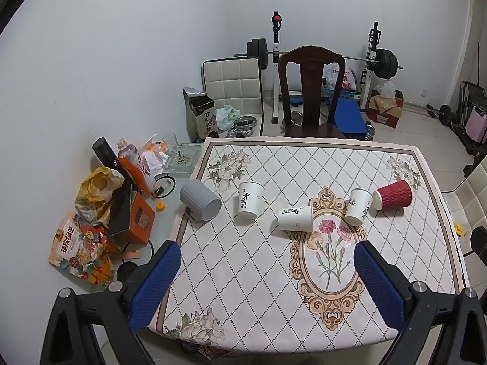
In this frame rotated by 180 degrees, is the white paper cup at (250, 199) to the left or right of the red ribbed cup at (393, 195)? right
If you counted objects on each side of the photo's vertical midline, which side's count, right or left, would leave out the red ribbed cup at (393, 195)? left
